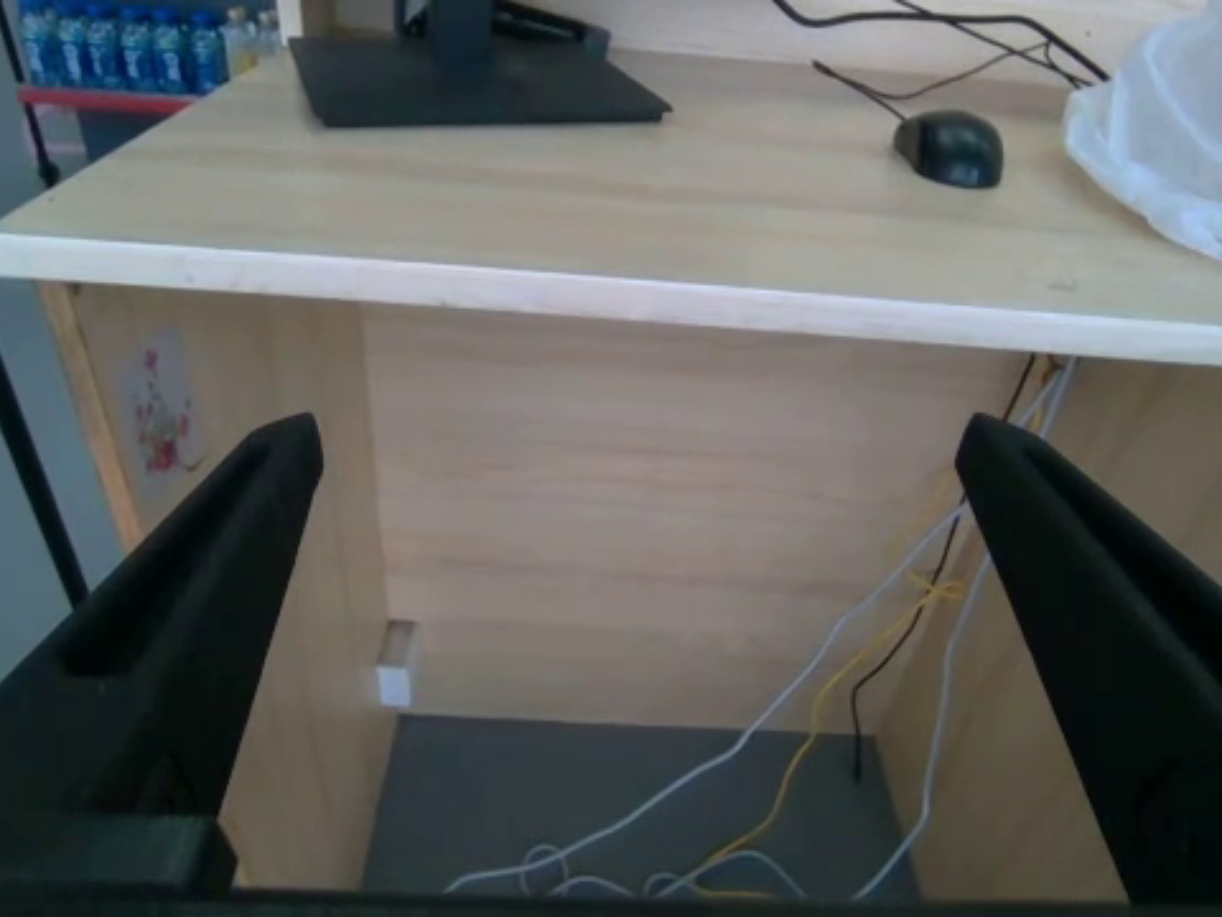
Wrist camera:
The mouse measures 0.06 meters across.
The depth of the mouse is 0.49 meters.
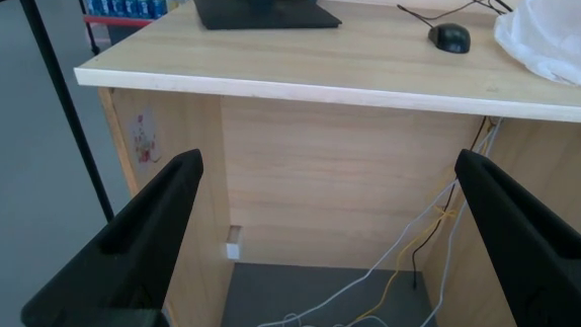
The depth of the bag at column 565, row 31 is 0.42 meters.
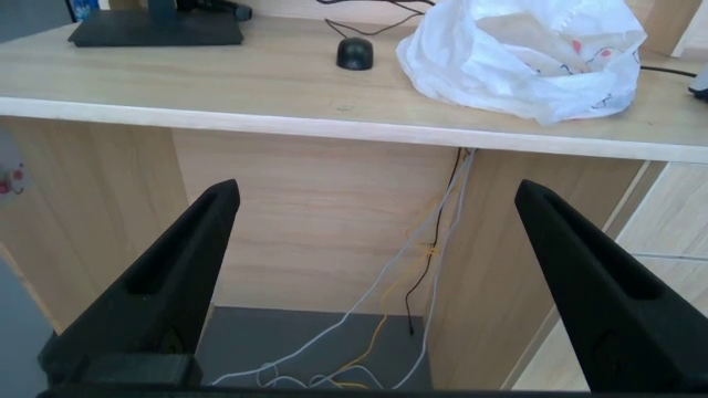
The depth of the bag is 0.33 meters.
